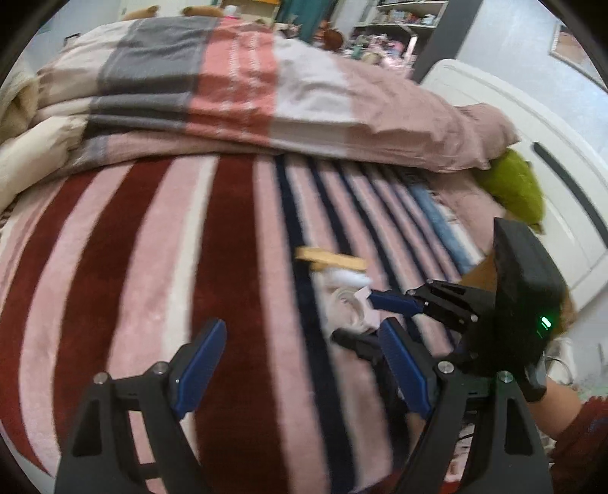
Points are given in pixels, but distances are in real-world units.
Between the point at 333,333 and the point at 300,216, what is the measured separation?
0.194m

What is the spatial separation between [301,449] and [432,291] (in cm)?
18.8

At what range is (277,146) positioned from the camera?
1.295ft

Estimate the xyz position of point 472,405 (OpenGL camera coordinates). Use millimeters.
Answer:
(64, -55, -56)

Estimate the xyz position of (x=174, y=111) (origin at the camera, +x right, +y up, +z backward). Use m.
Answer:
(-0.209, 0.238, -0.284)

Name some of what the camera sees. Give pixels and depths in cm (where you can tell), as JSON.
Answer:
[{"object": "green pillow", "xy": [517, 188]}, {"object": "cardboard box", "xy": [481, 272], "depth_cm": 24.9}, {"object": "folded striped duvet", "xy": [236, 87], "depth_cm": 31.7}]

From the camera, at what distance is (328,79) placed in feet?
1.236

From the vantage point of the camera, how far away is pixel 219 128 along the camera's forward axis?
335mm

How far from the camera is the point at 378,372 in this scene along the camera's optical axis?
0.215 meters

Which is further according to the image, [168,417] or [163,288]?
[163,288]

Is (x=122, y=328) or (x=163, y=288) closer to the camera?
(x=122, y=328)

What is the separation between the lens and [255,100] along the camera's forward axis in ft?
1.122

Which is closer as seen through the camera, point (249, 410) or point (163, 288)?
point (249, 410)

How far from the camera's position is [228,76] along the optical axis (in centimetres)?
30.0

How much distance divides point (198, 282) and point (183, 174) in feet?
0.644

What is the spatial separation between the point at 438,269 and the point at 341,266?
217 millimetres

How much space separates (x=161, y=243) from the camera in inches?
8.87

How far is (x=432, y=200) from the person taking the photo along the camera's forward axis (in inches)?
21.46
